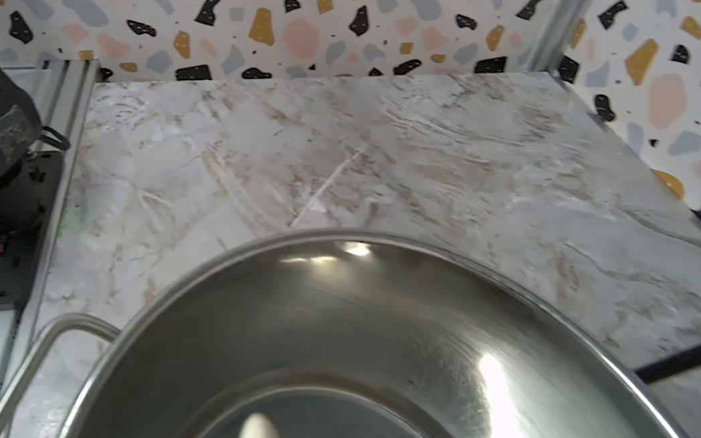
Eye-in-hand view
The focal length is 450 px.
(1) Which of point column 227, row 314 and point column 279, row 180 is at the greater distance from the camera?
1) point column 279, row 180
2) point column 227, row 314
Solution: 1)
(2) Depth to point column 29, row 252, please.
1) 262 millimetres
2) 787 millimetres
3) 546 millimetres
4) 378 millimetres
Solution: 4)
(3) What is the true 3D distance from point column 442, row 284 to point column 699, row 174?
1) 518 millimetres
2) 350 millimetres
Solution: 1)
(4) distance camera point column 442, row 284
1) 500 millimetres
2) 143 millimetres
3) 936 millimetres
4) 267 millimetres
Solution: 4)
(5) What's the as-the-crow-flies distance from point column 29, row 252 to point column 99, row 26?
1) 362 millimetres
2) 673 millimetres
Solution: 1)
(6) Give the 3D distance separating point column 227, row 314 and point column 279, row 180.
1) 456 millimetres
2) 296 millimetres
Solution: 2)
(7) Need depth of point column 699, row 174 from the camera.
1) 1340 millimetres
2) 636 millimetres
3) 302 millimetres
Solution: 2)
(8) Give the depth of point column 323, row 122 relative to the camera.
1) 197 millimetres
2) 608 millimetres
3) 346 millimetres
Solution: 2)
